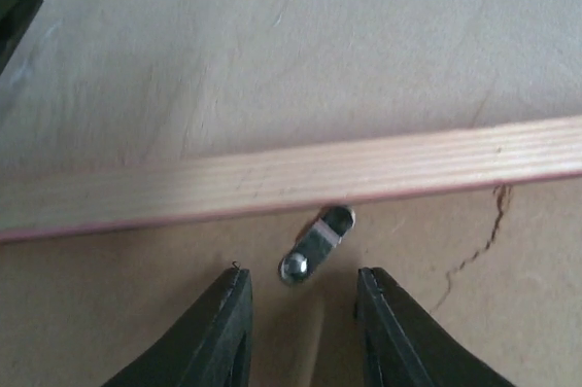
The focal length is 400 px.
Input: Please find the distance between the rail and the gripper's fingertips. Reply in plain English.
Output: The separation between the fingertips and the rail measures 0.028 metres.
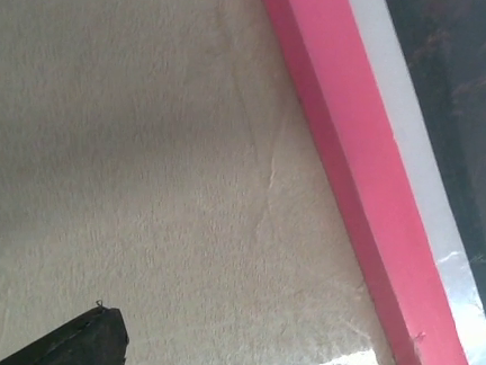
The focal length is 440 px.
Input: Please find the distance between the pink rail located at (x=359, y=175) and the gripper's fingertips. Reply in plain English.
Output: The separation between the fingertips and the pink rail located at (x=359, y=175) measures 0.072 metres.
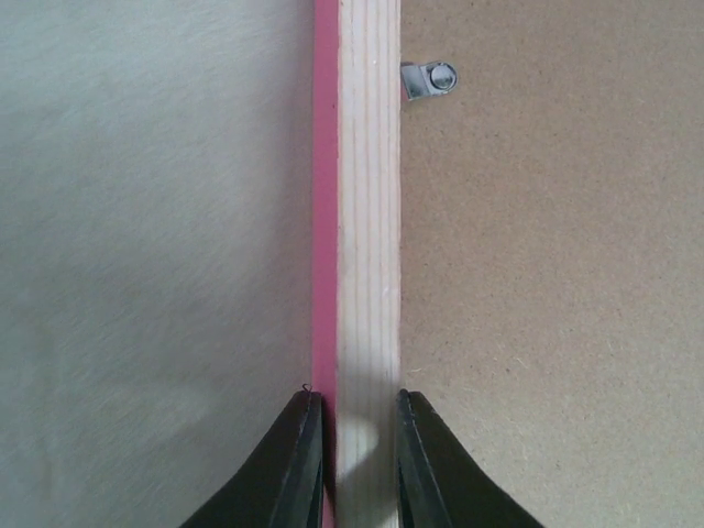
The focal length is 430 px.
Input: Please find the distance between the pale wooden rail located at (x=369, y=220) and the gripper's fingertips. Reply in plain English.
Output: The separation between the fingertips and the pale wooden rail located at (x=369, y=220) measures 0.044 metres.
